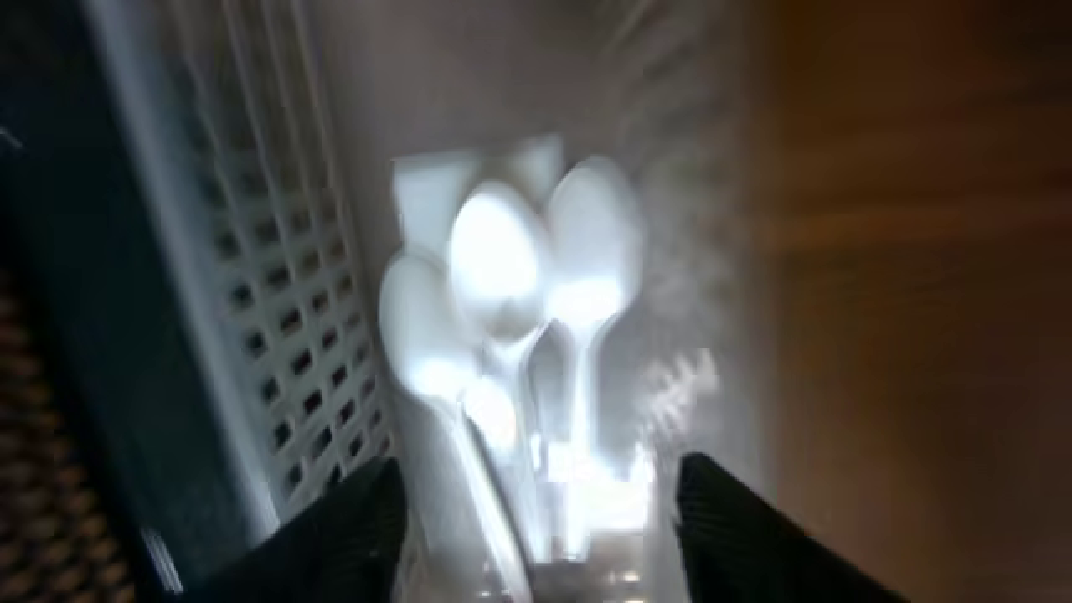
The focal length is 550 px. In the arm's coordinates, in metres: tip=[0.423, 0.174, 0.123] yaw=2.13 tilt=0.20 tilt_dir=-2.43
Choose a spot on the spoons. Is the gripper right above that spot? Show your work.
Spoons: at (520, 285)
Going straight down, the gripper lands at: (542, 320)
Gap right in the picture ≈ -0.009 m
Gap up in the picture ≈ 0.014 m
Picture right, in the arm's axes = (cos(yaw), sin(yaw)) = (cos(2.13), sin(2.13)) = (-0.531, 0.848)
Picture up, in the arm's axes = (-sin(yaw), cos(yaw)) = (-0.848, -0.531)
Move = gap right · picture right + gap up · picture up = -0.009 · (-0.531, 0.848) + 0.014 · (-0.848, -0.531) = (-0.007, -0.015) m
New position = tip + move = (0.423, 0.174) + (-0.007, -0.015) = (0.416, 0.159) m
Distance to move = √((-0.007)² + (-0.015)²) = 0.017 m
Lined up (within 0.02 m)? 0.017 < 0.02, so yes
